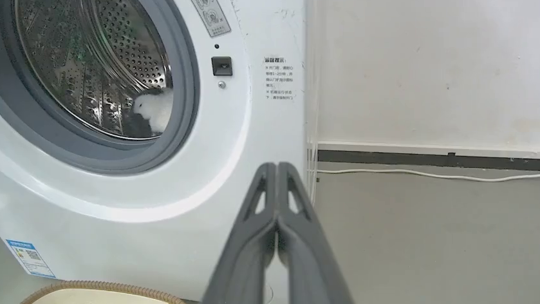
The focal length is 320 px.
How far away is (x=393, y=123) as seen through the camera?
90.0cm

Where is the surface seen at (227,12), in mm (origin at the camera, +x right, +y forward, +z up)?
(-44, 325, 145)

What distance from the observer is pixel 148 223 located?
496mm

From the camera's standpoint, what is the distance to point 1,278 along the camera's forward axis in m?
0.71

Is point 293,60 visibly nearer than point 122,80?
Yes

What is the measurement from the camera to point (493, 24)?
726 millimetres

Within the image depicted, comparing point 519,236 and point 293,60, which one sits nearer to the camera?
point 293,60

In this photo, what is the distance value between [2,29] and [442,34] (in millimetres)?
881

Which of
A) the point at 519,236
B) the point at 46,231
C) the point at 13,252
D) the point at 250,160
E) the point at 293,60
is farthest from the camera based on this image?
the point at 519,236

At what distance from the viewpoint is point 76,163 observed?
0.49 metres

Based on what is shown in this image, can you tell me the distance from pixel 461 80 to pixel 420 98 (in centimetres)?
10.5

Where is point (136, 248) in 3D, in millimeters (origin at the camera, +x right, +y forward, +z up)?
(-230, 539, -167)

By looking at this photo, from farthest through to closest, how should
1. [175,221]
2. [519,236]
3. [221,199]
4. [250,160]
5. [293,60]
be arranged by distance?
1. [519,236]
2. [175,221]
3. [221,199]
4. [250,160]
5. [293,60]

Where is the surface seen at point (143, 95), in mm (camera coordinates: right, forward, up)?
(-267, 660, 121)

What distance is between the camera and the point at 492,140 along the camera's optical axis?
0.87 meters

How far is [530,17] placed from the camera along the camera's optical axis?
70.4 centimetres

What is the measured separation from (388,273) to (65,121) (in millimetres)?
684

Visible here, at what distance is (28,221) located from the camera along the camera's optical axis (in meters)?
0.56

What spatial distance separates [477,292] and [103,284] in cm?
69.0

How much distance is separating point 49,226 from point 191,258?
27.0 cm

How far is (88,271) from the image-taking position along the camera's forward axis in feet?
2.01

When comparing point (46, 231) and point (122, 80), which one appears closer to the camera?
point (46, 231)

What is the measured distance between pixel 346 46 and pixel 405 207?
1.468 feet
